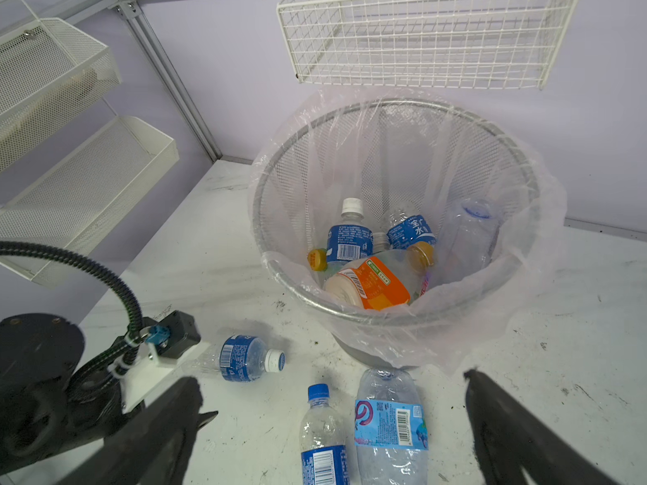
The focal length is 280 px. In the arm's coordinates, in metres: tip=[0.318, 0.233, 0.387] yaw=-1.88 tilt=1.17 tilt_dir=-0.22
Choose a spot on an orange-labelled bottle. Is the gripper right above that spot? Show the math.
Orange-labelled bottle: pixel (374, 285)
Where the gripper would land: (379, 448)
Offset right in the picture ~ 0.018 m
Offset up in the picture ~ 0.138 m
Picture right, in the arm's axes = (cos(yaw), sin(yaw)) = (cos(-1.88), sin(-1.88)) = (-0.304, -0.953)
Picture up, in the arm's axes = (-sin(yaw), cos(yaw)) = (0.953, -0.304)
Move = offset right * picture right + offset up * picture up = 0.018 * (-0.304, -0.953) + 0.138 * (0.953, -0.304) = (0.126, -0.059) m
New position = tip + move = (0.318, 0.233) + (0.126, -0.059) = (0.444, 0.174) m
Length of the move = sqrt(0.126**2 + (-0.059)**2) = 0.139 m
Lined up (within 0.02 m)? 0.139 >= 0.02, so no
